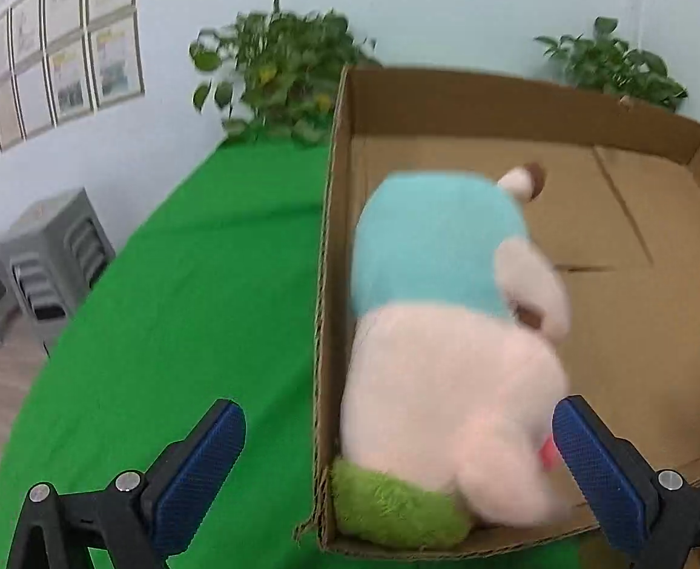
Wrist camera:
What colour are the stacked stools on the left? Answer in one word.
Grey
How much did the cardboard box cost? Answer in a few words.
Can't tell from the photo.
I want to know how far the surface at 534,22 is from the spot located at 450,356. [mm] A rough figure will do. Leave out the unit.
1141
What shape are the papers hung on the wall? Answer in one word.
Rectangular
